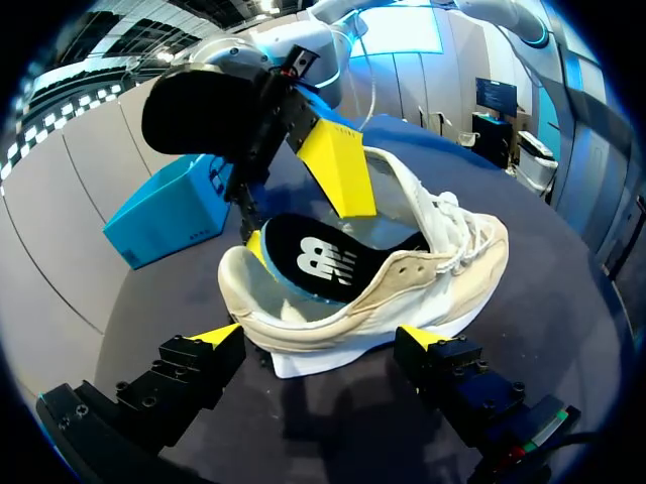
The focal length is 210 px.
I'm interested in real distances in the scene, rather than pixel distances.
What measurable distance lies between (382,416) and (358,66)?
89.34 inches

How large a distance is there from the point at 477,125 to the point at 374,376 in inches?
107.93

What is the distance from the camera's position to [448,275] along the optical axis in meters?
0.14

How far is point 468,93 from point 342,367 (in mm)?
2826

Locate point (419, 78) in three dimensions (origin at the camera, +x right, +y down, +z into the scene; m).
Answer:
(0.994, -1.709, 1.474)

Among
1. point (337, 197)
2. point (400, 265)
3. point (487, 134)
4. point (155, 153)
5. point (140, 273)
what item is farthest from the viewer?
point (155, 153)

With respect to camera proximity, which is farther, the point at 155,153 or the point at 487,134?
the point at 155,153

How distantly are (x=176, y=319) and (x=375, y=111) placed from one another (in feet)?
7.25

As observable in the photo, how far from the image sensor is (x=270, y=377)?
0.582ft

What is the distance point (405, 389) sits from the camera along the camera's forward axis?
0.469ft

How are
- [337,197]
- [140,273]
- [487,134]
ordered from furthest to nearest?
[487,134]
[140,273]
[337,197]

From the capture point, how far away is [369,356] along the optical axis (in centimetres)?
17.5

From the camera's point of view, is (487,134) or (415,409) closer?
(415,409)

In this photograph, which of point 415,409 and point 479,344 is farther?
point 479,344

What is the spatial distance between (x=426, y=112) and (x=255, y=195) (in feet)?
7.28

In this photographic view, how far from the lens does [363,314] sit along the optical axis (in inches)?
4.66

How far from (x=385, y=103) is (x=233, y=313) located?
7.399 feet

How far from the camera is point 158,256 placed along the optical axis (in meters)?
0.38

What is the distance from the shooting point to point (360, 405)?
0.468 ft

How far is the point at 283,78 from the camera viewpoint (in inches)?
3.76

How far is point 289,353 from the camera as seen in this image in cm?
15.2

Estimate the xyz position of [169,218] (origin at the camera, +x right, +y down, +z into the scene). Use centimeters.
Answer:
(-29.1, -5.6, 33.2)

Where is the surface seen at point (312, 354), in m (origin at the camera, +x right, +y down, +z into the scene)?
(-0.007, 0.087, 0.159)
